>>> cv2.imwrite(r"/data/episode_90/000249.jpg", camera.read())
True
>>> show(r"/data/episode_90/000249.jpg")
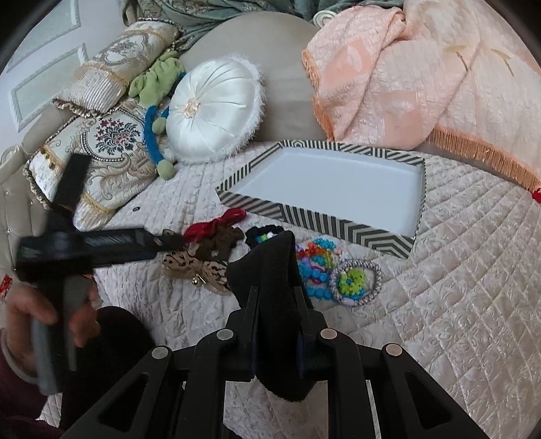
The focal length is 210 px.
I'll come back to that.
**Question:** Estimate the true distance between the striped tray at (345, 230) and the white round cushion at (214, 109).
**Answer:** Approx. 50.2 cm

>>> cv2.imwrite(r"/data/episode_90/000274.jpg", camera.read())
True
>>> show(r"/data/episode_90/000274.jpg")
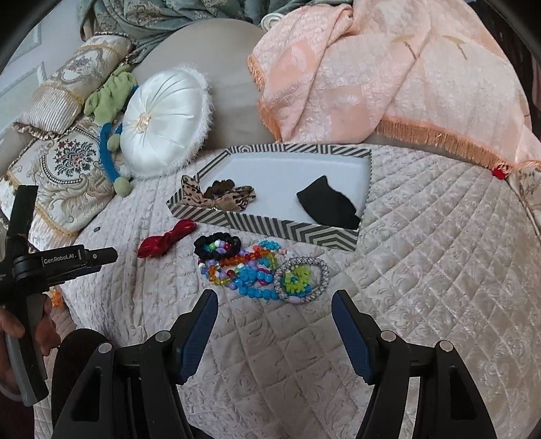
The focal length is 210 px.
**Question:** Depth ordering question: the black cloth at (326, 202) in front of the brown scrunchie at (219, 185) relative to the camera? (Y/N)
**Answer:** Y

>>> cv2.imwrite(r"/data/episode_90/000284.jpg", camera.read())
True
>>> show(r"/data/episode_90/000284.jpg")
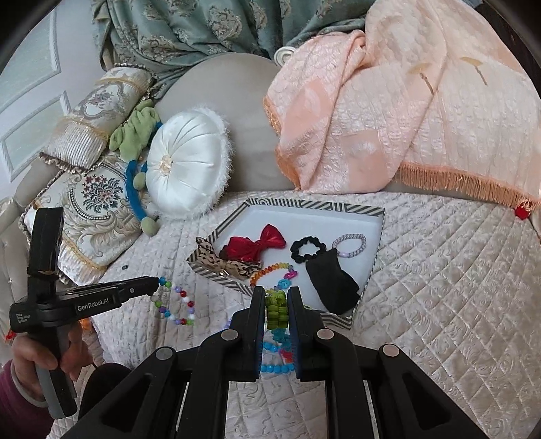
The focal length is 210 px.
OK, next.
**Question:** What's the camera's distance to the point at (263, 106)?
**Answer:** Approx. 55.2 cm

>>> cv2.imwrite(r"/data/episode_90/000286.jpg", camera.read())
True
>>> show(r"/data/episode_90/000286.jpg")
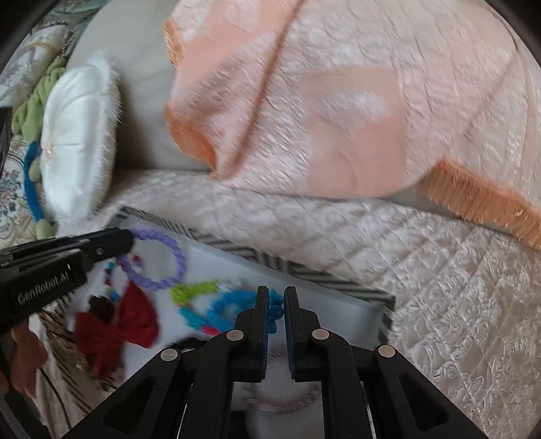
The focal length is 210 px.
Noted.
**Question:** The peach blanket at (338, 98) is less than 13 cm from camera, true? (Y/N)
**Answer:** N

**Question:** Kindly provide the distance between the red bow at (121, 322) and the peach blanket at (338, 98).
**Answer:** Approx. 29.2 cm

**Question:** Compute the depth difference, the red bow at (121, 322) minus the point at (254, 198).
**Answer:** Approx. -11.9 cm

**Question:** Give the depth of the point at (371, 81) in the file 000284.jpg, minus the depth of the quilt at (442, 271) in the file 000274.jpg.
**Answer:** 19.4 cm

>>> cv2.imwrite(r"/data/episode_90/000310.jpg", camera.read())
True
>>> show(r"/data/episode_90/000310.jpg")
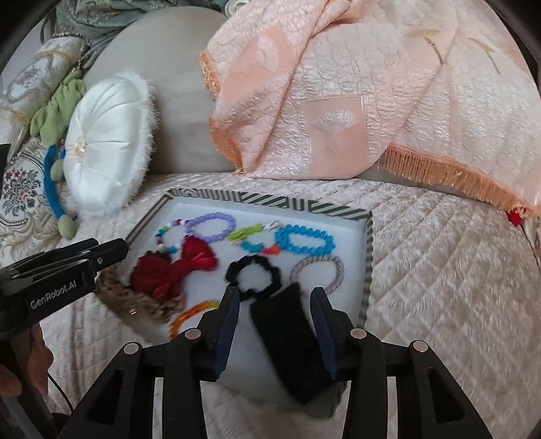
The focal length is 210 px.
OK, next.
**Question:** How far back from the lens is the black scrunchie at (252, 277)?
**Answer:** Approx. 23.6 cm

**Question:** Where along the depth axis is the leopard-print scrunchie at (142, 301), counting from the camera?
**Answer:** Approx. 20.8 cm

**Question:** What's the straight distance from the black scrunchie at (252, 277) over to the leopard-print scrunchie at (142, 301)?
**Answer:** Approx. 14.0 cm

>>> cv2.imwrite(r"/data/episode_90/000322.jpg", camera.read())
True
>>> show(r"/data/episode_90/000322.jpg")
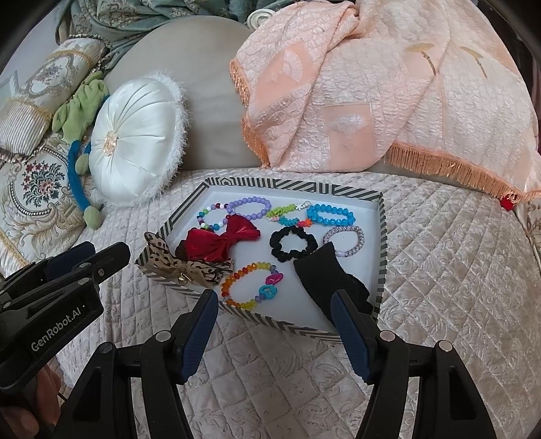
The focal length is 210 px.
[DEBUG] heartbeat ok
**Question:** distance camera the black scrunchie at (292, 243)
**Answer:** Approx. 29.6 cm

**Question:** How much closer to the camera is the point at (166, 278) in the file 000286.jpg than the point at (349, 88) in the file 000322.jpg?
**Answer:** 13.6 cm

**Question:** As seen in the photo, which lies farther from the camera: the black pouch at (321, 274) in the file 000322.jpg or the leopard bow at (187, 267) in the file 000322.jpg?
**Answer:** The leopard bow

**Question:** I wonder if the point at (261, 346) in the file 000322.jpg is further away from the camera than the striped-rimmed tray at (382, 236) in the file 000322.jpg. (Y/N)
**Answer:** N

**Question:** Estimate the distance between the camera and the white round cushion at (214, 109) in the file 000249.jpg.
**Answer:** Approx. 53.4 cm

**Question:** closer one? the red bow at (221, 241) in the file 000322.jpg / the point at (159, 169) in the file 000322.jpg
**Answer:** The red bow at (221, 241) in the file 000322.jpg

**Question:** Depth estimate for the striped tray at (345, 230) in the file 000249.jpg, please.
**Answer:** Approx. 24.7 cm

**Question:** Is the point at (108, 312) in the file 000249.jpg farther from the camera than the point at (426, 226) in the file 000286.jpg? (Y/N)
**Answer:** Y

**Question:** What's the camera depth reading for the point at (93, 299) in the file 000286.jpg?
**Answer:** Approx. 17.3 cm

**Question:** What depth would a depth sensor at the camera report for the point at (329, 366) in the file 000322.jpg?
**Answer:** Approx. 16.8 cm

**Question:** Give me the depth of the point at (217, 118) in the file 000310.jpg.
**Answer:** Approx. 33.5 cm

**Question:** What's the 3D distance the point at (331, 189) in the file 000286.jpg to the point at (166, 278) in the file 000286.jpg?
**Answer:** Approx. 20.1 cm

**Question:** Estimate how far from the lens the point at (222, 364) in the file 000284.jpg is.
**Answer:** Approx. 5.7 cm

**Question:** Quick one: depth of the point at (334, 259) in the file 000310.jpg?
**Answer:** Approx. 23.8 cm

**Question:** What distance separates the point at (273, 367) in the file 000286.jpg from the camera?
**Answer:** Approx. 12.9 cm

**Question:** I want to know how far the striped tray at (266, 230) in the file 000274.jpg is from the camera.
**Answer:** Approx. 28.3 cm

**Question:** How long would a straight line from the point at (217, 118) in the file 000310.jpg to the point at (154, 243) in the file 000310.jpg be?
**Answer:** Approx. 23.7 cm

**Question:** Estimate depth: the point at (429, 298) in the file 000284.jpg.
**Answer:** Approx. 21.8 cm

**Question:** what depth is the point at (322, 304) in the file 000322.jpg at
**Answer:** Approx. 20.6 cm

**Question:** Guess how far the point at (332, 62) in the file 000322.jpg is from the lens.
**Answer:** Approx. 32.8 cm

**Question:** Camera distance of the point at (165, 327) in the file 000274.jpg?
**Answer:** Approx. 20.9 cm

